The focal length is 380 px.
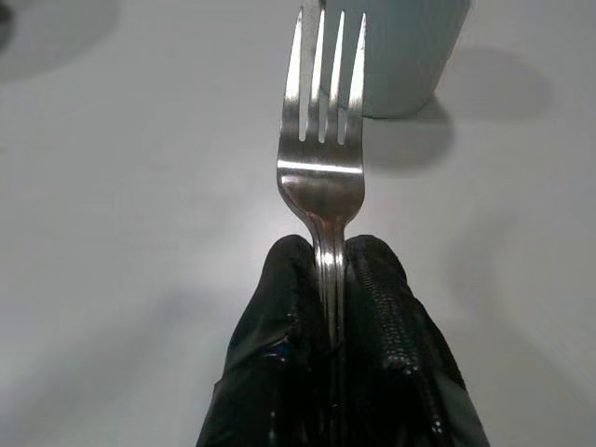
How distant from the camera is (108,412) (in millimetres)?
134

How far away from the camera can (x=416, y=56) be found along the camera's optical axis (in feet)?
0.604

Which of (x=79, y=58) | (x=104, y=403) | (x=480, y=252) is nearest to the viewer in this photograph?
(x=104, y=403)

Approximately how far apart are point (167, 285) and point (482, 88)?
240 millimetres

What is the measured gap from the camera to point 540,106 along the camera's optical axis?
253 millimetres

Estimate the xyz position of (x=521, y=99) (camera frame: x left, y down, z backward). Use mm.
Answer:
(-151, -83, -256)

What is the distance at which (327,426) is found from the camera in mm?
66

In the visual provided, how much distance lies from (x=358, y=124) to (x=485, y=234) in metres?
0.110

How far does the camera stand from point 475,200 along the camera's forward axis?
20.1cm

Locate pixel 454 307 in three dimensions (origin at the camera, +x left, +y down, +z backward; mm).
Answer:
(-68, 37, -163)

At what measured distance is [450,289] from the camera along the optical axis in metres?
0.168

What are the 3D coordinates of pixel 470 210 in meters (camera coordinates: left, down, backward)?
(-0.089, -0.005, -0.196)

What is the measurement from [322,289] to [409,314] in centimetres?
2.1

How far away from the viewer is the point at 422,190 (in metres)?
0.203

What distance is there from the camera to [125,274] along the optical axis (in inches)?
6.51

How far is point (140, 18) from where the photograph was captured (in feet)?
0.942

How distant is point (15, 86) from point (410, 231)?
25.3 centimetres

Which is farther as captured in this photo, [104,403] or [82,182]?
[82,182]

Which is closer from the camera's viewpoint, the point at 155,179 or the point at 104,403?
the point at 104,403

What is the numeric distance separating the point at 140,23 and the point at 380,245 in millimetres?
284

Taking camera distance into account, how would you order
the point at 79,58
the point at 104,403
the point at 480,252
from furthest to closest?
the point at 79,58
the point at 480,252
the point at 104,403
